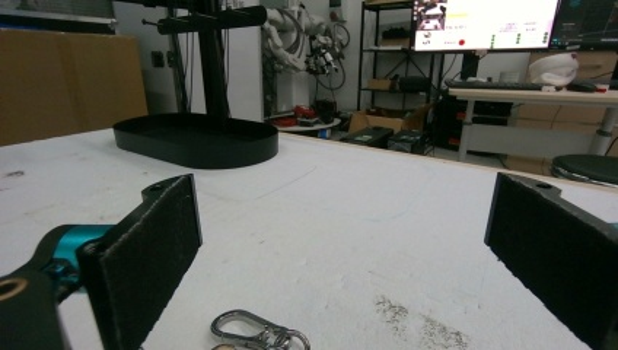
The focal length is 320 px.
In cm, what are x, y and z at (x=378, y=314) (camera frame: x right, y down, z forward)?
(3.8, 7.7, 17.5)

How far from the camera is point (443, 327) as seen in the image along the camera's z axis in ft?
0.546

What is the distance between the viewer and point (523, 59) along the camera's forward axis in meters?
2.451

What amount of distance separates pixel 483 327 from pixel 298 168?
0.272m

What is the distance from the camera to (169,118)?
60.1 cm

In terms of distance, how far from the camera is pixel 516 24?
55.16 inches

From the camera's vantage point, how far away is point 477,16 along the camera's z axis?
57.25 inches

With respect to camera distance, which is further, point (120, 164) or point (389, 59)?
point (389, 59)

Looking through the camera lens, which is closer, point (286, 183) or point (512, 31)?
point (286, 183)

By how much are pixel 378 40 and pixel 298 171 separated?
10.368 feet

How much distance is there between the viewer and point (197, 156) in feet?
1.287

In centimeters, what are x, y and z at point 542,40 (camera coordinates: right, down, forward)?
(103.0, -59.1, 138.3)

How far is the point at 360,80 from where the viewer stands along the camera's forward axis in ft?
10.725

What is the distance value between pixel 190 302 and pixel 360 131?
68.67 inches

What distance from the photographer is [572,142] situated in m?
1.538

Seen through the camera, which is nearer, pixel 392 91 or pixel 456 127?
pixel 456 127

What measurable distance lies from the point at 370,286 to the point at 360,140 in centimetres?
152.6
